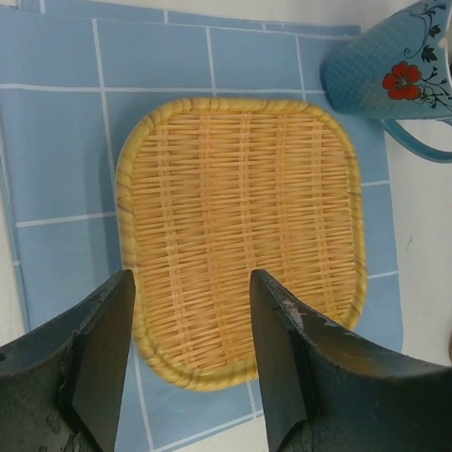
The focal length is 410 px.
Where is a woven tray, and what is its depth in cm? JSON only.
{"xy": [238, 188], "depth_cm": 30.0}
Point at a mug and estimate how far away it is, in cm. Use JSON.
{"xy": [391, 82], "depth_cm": 27.5}
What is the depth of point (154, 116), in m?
0.257
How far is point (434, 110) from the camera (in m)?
0.270
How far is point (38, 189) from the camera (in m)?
0.250
